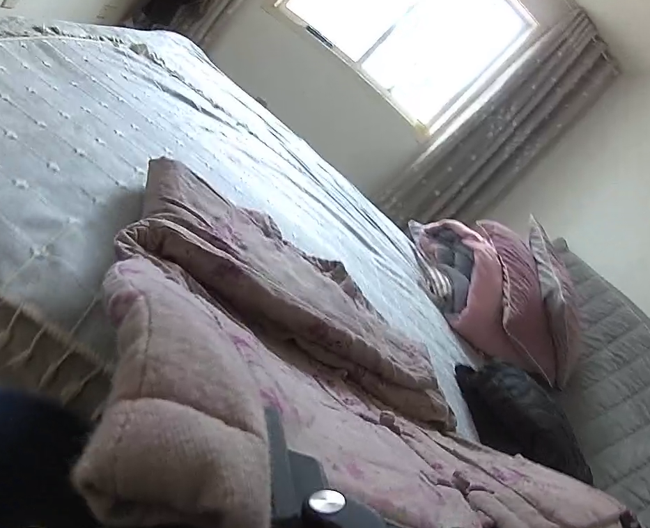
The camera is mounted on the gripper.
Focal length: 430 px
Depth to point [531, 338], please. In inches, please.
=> Somewhere near 53.6 inches.
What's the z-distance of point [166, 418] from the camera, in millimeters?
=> The camera is 69 millimeters from point [166, 418].
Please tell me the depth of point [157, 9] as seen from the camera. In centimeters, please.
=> Around 209.9 centimeters.
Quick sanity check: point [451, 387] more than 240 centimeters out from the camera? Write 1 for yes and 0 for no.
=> 0
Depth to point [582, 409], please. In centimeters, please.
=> 137.6 centimeters, roughly.
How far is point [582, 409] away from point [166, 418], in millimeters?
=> They're about 1751 millimeters apart.
